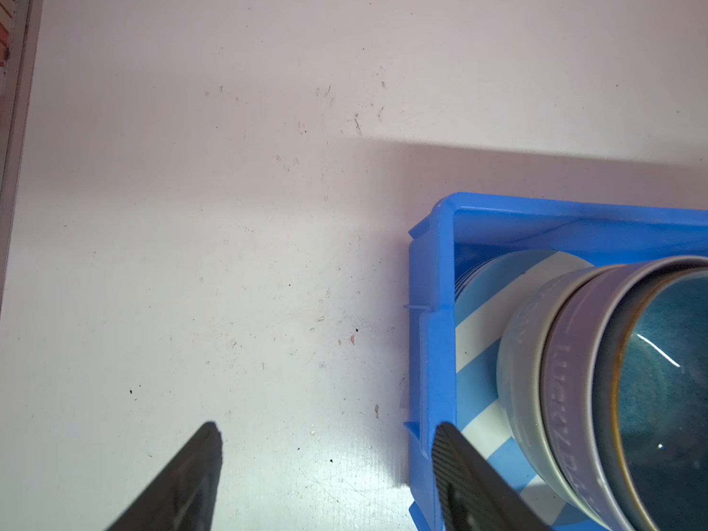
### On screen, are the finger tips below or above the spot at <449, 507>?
Above

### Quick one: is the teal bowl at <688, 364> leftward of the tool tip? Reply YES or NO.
NO

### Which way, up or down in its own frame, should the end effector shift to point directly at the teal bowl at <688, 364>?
Down

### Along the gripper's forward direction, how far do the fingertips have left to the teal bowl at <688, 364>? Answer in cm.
Roughly 9.8 cm

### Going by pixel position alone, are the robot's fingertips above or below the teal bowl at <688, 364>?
Below

